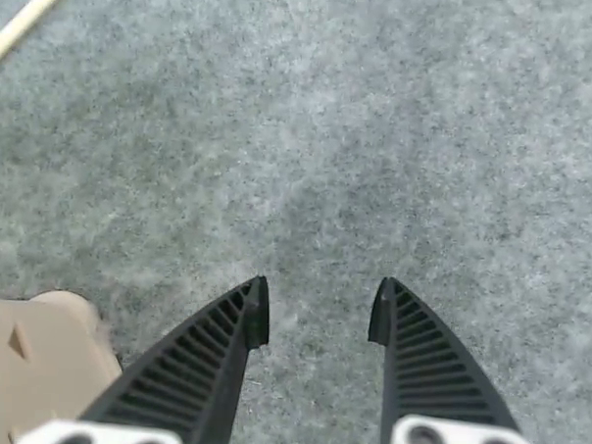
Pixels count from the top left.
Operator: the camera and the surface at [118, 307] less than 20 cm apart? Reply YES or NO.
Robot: YES.
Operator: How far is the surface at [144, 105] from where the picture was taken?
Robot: ~19.0 cm.
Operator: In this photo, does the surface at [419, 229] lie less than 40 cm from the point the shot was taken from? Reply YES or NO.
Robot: YES.
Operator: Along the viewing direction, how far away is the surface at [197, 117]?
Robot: ~18.8 cm.
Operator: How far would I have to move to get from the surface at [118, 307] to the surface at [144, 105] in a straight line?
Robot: ~8.5 cm.
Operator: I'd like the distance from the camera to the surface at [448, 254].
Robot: ~17.4 cm.
